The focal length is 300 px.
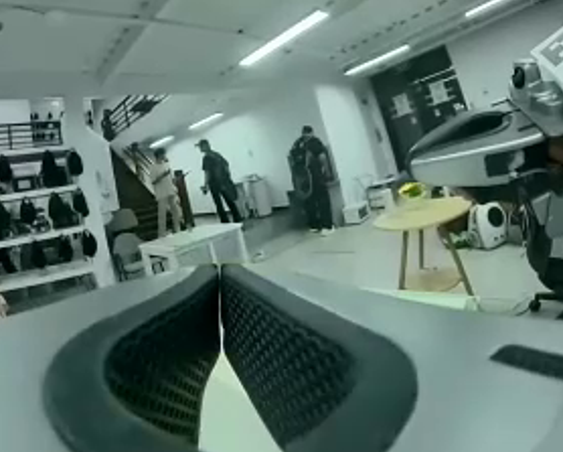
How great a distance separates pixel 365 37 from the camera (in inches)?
176.62

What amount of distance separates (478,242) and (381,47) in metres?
3.641

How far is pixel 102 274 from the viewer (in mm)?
3014

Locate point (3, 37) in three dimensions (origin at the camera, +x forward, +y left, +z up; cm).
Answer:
(163.3, 246.4, 151.3)

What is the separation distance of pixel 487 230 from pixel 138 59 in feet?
13.423

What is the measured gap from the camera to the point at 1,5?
1.225 metres

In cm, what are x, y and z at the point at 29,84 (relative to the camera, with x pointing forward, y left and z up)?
(246.0, 286.1, 144.3)

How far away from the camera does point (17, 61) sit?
210.6 cm

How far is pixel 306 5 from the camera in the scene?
285.5 cm

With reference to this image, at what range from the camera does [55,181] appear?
8.052 feet

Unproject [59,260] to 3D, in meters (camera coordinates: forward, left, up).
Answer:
(2.617, 2.115, -0.479)

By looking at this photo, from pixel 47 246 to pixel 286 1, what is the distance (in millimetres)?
3537

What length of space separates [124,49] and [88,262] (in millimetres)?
2271

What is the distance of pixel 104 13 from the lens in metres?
1.806

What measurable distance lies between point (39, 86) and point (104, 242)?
2013 mm

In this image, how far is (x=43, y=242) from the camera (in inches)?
96.34

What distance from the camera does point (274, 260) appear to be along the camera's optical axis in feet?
13.943
